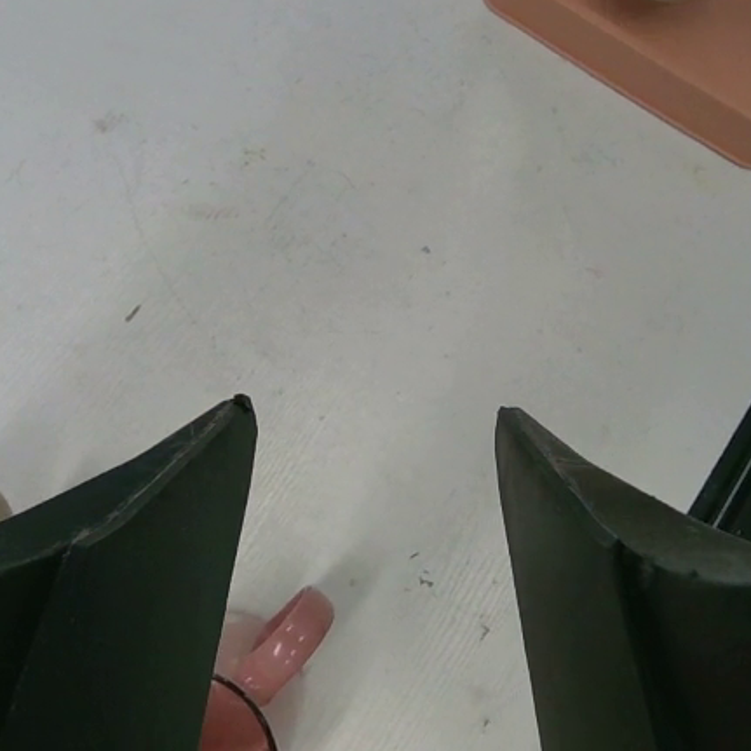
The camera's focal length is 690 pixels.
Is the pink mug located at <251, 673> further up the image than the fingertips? No.
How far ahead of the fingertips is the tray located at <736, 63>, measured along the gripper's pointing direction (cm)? In the pointing direction, the distance still to close between the jaws and the tray located at <736, 63> is 35.1 centimetres.
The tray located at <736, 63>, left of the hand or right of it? With the gripper as reference, the tray located at <736, 63> sits to the right.
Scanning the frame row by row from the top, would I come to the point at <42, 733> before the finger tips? No.
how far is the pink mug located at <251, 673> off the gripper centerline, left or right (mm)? The horizontal offset in the image from the tool tip to the pink mug located at <251, 673> is 53 millimetres left.
